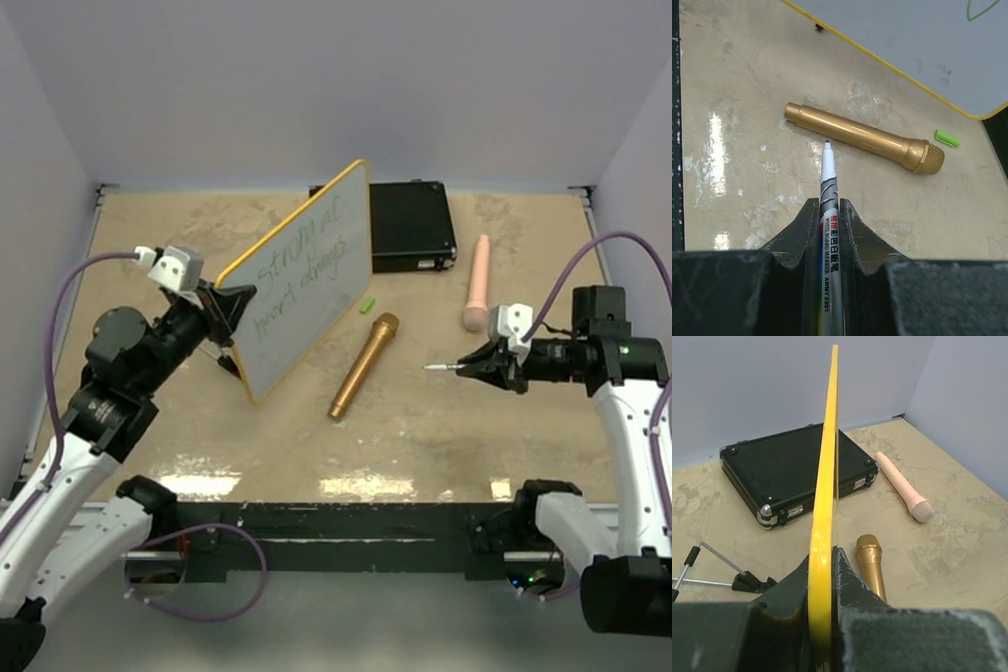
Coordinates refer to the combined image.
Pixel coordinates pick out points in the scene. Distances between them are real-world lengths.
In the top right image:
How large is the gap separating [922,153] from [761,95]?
25.1cm

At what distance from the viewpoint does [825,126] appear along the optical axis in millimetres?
387

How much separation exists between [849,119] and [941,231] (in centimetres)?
20.6

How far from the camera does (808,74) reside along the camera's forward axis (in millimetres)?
441

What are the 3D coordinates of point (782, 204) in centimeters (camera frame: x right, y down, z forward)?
(-7.7, 4.9, 36.5)

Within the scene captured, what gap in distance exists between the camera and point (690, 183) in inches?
13.91

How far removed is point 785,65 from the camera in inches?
17.30

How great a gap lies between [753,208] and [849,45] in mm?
316

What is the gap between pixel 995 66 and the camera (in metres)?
0.322

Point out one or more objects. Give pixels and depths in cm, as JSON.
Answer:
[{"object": "marker", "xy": [827, 183], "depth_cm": 15.1}, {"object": "whiteboard", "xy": [918, 49], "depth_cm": 34.2}]

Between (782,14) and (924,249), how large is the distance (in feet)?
1.460

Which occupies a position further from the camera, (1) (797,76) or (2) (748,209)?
(1) (797,76)

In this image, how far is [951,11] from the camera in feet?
0.971

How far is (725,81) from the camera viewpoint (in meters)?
0.411

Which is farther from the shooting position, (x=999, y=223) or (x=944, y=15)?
(x=999, y=223)

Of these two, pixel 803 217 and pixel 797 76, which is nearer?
pixel 803 217

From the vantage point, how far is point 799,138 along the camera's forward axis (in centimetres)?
40.1

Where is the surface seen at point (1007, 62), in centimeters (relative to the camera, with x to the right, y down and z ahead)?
(18.8, -11.9, 31.2)
